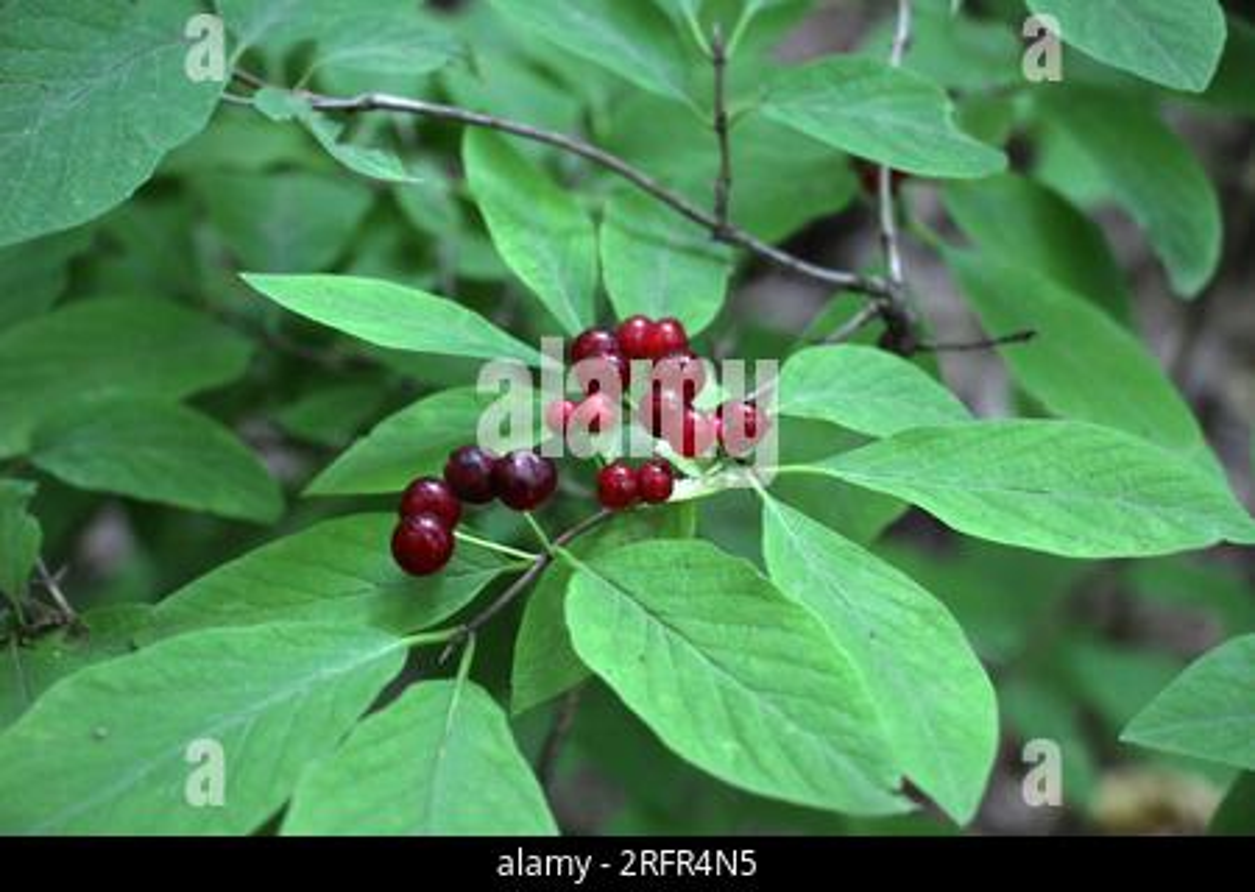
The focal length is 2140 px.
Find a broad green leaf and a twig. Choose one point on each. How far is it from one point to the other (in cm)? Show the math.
Broad green leaf: pixel (327, 583), depth: about 27.2 cm
Twig: pixel (601, 163), depth: about 32.4 cm
Difference in the image plane: about 6.9 cm
Depth difference = 32.4 - 27.2 = 5.2 cm
Total distance = sqrt(difference in the image plane^2 + depth difference^2) = sqrt(6.9^2 + 5.2^2) = 8.6 cm
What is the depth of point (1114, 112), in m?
0.375
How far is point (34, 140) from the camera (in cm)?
28.1
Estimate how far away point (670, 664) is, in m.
0.247
